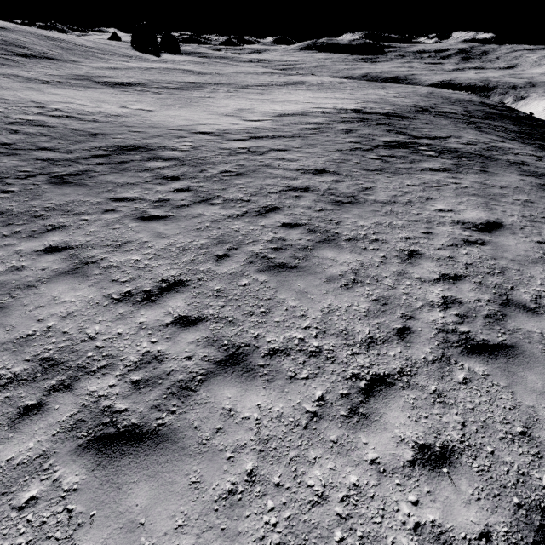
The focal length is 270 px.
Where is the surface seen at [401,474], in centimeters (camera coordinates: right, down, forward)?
(154, 242, 326)

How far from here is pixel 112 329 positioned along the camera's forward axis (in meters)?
4.70

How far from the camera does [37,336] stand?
4.52 meters

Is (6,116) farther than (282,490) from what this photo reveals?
Yes

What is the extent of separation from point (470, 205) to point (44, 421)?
1239 cm

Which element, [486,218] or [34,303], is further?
[486,218]

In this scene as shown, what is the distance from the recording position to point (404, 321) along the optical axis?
5.14m

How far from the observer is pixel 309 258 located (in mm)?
6543

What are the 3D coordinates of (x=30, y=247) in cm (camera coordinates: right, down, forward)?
(-570, -59, 641)

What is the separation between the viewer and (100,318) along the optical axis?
4.86 meters

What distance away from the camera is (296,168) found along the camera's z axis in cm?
1137

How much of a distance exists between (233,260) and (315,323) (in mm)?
2479

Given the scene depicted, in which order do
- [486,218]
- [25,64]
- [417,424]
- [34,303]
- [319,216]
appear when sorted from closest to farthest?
[417,424] < [34,303] < [319,216] < [486,218] < [25,64]

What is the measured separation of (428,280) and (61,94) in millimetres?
27563

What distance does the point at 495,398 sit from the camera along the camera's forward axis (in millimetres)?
4039

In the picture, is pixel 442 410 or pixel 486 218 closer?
pixel 442 410

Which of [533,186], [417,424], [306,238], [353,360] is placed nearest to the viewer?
[417,424]

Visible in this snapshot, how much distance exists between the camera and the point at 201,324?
4863mm

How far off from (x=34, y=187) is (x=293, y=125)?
46.7 ft

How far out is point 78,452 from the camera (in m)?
3.29

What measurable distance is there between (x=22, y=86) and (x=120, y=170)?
789 inches

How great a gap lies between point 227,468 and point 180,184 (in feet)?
28.8

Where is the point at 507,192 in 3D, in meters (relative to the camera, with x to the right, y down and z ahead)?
(9.63, -3.26, 11.14)
